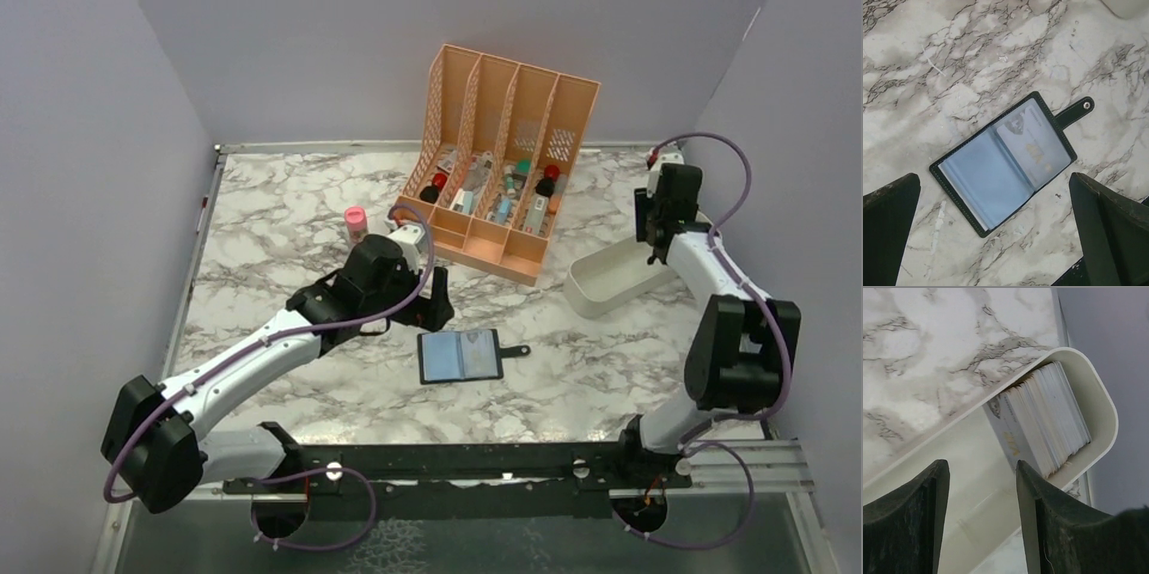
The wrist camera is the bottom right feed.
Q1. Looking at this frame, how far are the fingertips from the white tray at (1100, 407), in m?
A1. 0.142 m

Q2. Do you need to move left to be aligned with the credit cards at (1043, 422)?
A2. no

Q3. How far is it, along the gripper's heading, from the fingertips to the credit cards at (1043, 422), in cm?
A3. 7.5 cm

